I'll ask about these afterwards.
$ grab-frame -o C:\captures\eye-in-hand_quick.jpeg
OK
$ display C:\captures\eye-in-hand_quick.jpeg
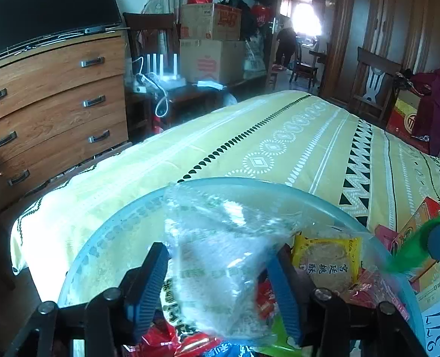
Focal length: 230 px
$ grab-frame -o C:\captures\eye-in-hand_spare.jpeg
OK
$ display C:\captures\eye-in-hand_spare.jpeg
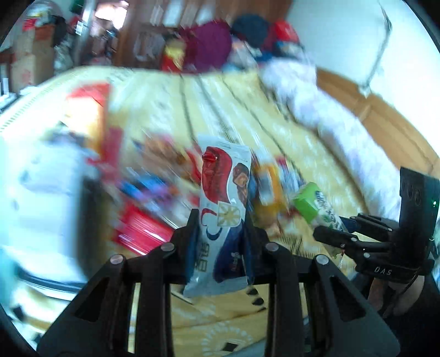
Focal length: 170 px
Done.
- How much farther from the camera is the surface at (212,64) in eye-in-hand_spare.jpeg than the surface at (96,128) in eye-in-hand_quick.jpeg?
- 40.5 cm
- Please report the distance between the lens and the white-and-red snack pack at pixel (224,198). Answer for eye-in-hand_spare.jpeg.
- 10.0 cm
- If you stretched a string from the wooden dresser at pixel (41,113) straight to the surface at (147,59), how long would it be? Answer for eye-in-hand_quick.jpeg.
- 78.2 cm
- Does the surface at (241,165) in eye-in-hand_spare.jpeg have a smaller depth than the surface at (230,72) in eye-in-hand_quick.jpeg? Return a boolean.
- true
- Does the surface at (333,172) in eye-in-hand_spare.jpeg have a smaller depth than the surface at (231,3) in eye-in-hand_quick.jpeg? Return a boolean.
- true
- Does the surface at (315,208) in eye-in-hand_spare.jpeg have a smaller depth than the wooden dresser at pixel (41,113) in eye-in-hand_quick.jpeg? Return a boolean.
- true
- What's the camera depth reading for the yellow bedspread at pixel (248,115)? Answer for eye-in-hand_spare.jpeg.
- 72.8 cm
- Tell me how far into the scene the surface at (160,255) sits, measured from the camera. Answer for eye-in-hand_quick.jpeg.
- 10.0 cm
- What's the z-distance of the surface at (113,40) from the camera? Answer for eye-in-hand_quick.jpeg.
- 77.3 cm
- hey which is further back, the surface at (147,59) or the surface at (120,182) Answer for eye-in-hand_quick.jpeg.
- the surface at (147,59)
